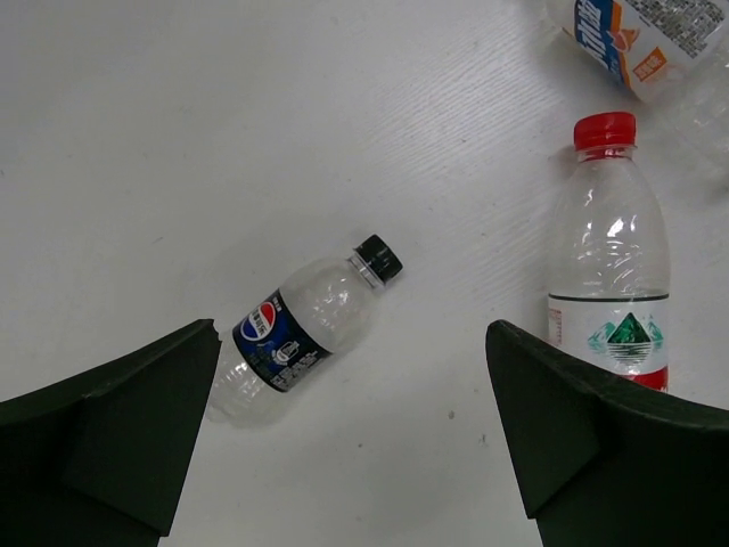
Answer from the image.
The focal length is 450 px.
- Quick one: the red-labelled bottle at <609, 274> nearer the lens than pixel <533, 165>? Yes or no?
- yes
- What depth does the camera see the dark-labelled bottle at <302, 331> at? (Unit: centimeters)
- approximately 26.7cm
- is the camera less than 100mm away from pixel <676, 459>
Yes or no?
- yes
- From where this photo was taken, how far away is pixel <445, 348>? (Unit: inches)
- approximately 12.1in
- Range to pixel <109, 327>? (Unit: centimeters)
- approximately 35.0cm
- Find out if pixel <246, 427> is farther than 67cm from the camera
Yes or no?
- no
